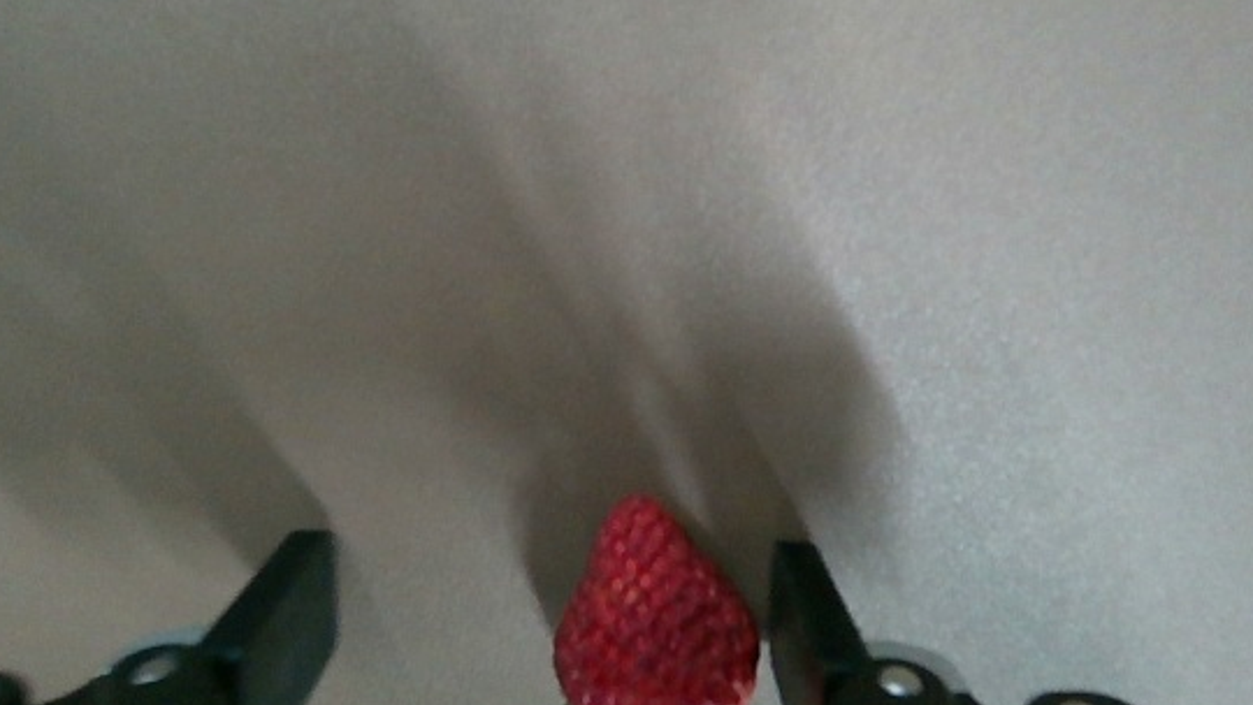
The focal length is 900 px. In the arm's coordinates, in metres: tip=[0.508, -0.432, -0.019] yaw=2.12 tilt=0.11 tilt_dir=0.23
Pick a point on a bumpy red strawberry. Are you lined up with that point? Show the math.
Bumpy red strawberry: pixel (655, 641)
Where the gripper would land: (551, 602)
Error right in the picture ≈ 0.018 m
Error up in the picture ≈ 0.011 m (measured parallel to the ground, though from here the point appears below the landing spot)
Picture right, in the arm's axes = (cos(yaw), sin(yaw)) = (cos(2.12), sin(2.12)) = (-0.522, 0.853)
Picture up, in the arm's axes = (-sin(yaw), cos(yaw)) = (-0.853, -0.522)
Move = error right × picture right + error up × picture up = 0.018 × (-0.522, 0.853) + 0.011 × (-0.853, -0.522) = (-0.019, 0.010) m
Goal = tip + move = (0.508, -0.432) + (-0.019, 0.010) = (0.489, -0.422) m
Distance to move = √((-0.019)² + 0.010²) = 0.021 m
Lined up (within 0.02 m)? 0.021 ≥ 0.02, so no
